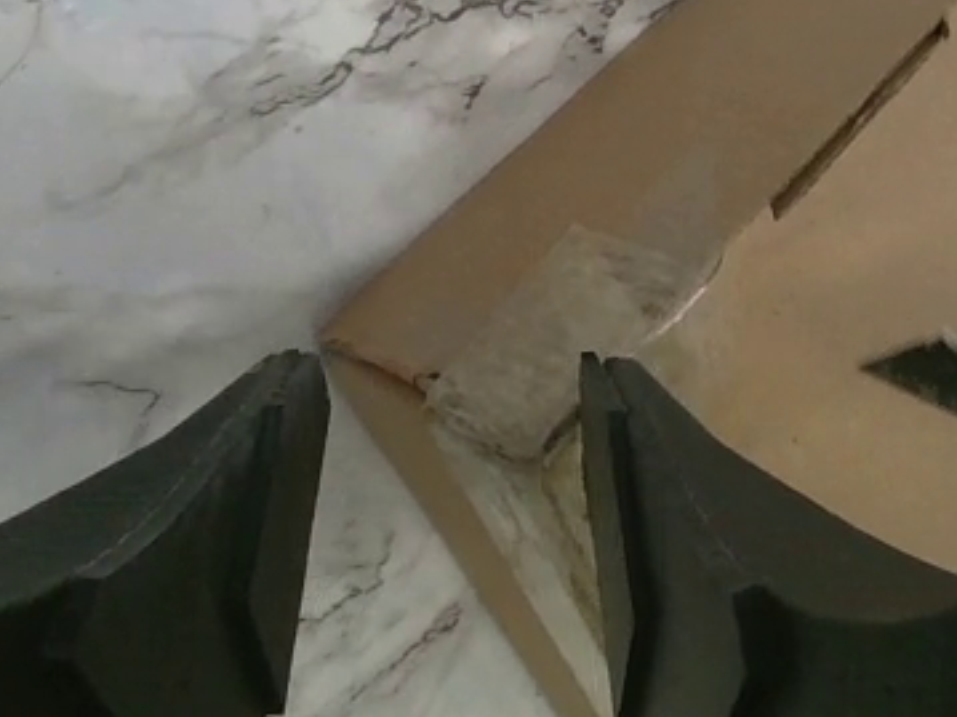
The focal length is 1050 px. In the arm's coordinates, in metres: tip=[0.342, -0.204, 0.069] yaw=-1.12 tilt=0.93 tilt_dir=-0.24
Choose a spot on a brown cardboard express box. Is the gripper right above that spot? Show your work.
Brown cardboard express box: pixel (838, 166)
Going straight down, the gripper lands at: (270, 306)
Offset right in the picture: about 0.077 m
Offset up in the picture: about 0.026 m
Picture right, in the arm's axes = (cos(yaw), sin(yaw)) = (cos(-1.12), sin(-1.12)) = (0.436, -0.900)
Picture up, in the arm's axes = (-sin(yaw), cos(yaw)) = (0.900, 0.436)
Move = offset right * picture right + offset up * picture up = 0.077 * (0.436, -0.900) + 0.026 * (0.900, 0.436) = (0.057, -0.058) m
Goal = tip + move = (0.342, -0.204) + (0.057, -0.058) = (0.399, -0.262) m
Distance to move = sqrt(0.057^2 + (-0.058)^2) = 0.081 m
Lined up (within 0.02 m)? 0.081 >= 0.02, so no
